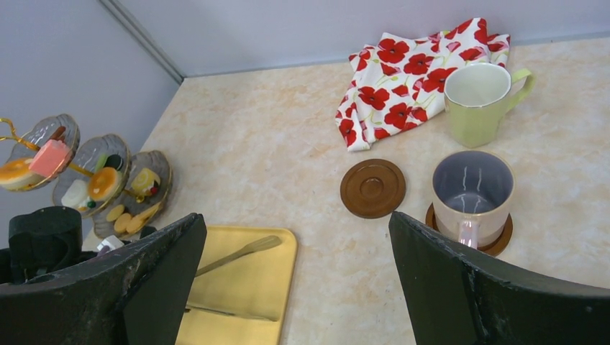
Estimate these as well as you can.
**Question:** Compared to the pale-yellow mug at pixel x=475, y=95, which way vertically is the yellow tray at pixel x=244, y=287 in the image, down or up?
**Answer:** down

**Question:** Direction check: does moving the pale-yellow mug to the yellow tray at pixel x=244, y=287 mean going left or right in the image?
**Answer:** left

